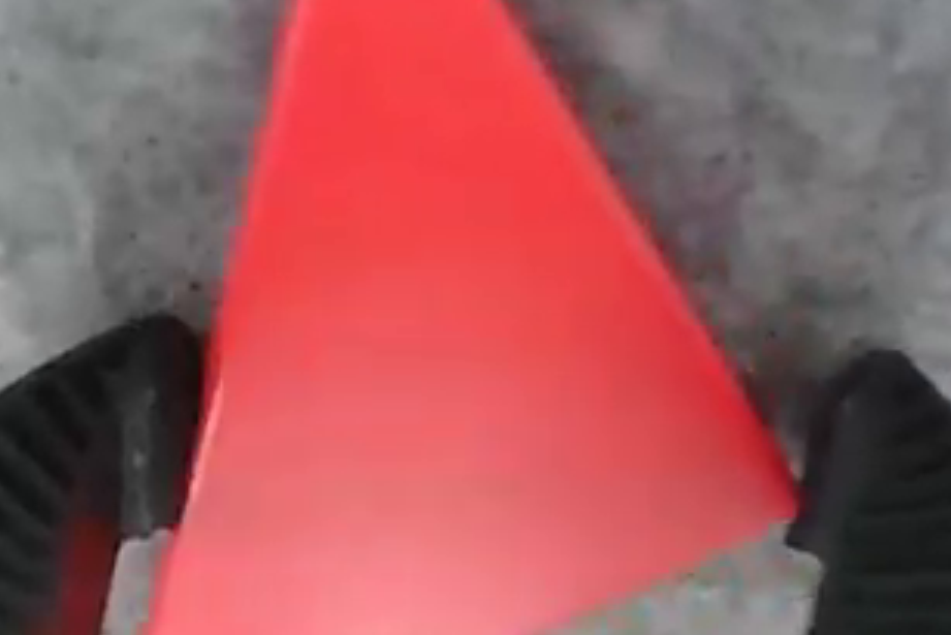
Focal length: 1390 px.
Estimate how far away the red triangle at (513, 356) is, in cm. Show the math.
Physical size ≈ 4.1 cm
Opposite edges: (225, 291), (751, 411)
Apparent size = √((751 − 225)² + (411 − 291)²) = 540 px
Distance = focal length × physical size ÷ apparent size = 1390 × 4.1 ÷ 540 = 10.6 cm
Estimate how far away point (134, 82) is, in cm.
9.9
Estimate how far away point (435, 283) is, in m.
0.101
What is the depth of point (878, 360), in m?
0.106
